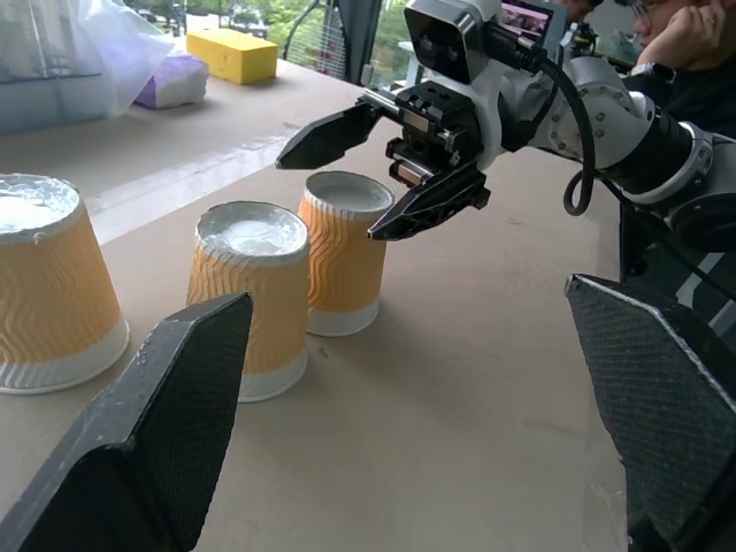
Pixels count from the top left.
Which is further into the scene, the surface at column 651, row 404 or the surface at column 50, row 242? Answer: It's the surface at column 50, row 242.
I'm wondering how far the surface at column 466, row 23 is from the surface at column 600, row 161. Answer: I get 0.150 m.
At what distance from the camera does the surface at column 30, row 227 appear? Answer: 0.176 m, roughly.
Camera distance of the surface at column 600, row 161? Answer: The surface at column 600, row 161 sits about 0.302 m away.
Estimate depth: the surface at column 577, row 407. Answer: It's about 0.274 m away.
